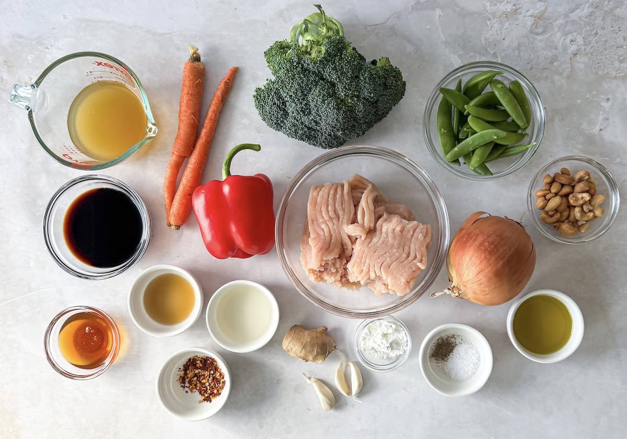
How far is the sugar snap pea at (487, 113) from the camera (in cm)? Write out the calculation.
Opposite edges: (466, 110), (509, 117)
True size ≈ 4.9 cm
Apparent size = √((509 − 466)² + (117 − 110)²) = 44 px
Focal length ≈ 560 px
Distance from the camera = focal length × true size ÷ apparent size = 560 × 4.9 ÷ 44 = 62.4 cm
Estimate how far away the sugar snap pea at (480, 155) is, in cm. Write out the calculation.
Opposite edges: (491, 141), (473, 169)
True size ≈ 3.7 cm
Apparent size = √((491 − 473)² + (169 − 141)²) = 33 px
Distance from the camera = focal length × true size ÷ apparent size = 560 × 3.7 ÷ 33 = 62.8 cm
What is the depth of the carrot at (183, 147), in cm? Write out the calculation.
Opposite edges: (198, 50), (167, 226)
True size ≈ 22.0 cm
Apparent size = √((198 − 167)² + (226 − 50)²) = 179 px
Distance from the camera = focal length × true size ÷ apparent size = 560 × 22.0 ÷ 179 = 68.8 cm
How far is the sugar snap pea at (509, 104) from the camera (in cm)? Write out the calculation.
Opposite edges: (493, 79), (526, 128)
True size ≈ 6.5 cm
Apparent size = √((526 − 493)² + (128 − 79)²) = 59 px
Distance from the camera = focal length × true size ÷ apparent size = 560 × 6.5 ÷ 59 = 61.7 cm
